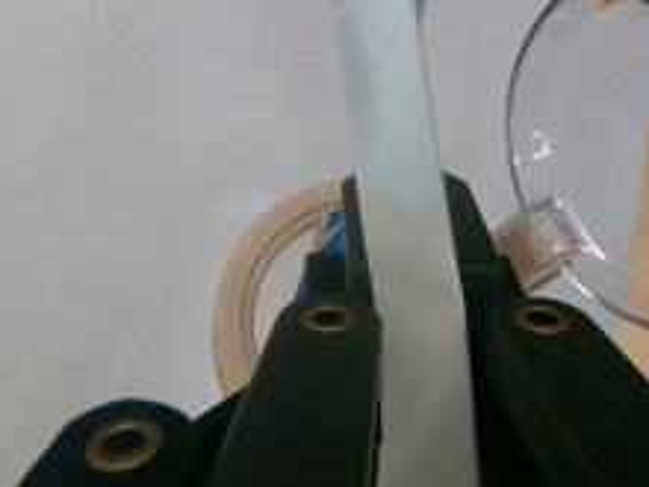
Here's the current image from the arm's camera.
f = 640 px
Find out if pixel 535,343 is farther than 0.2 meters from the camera No.
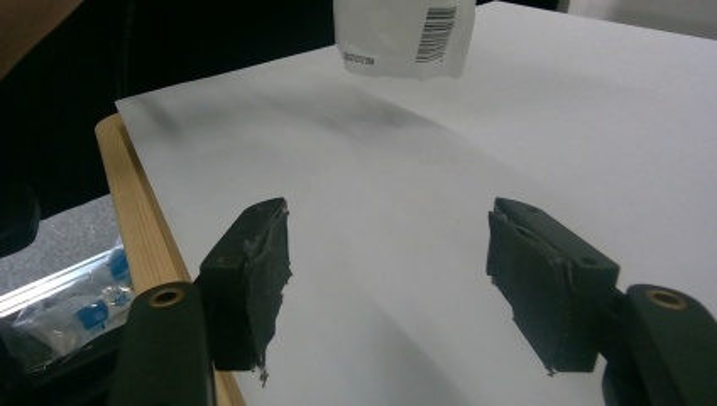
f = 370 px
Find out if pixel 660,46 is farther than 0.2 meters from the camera Yes.
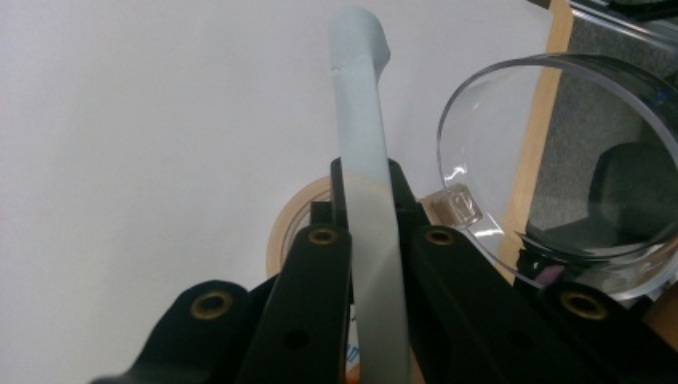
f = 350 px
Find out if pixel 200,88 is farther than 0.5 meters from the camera No.
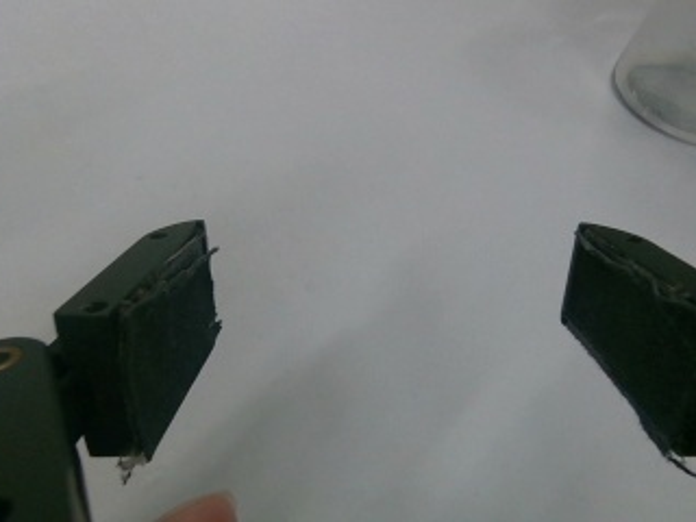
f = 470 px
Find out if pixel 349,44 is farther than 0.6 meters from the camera No.
